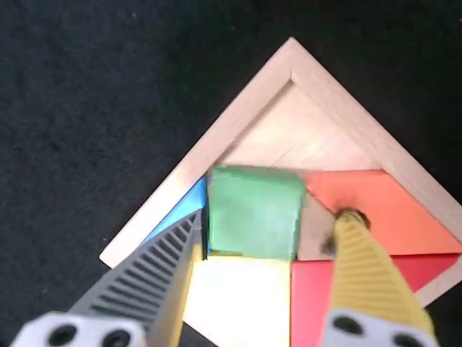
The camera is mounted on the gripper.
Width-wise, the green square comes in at 35 mm.
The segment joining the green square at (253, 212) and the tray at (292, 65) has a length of 56 mm.
